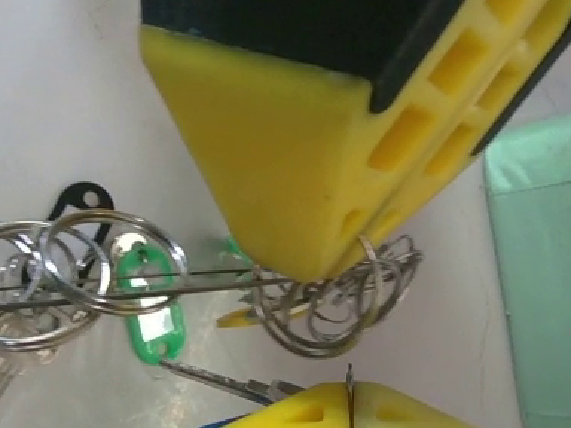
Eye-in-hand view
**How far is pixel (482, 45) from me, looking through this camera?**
Somewhere near 71 millimetres.

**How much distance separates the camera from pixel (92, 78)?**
Somewhere near 240 millimetres.

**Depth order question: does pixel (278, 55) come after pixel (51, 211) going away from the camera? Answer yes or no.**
No.

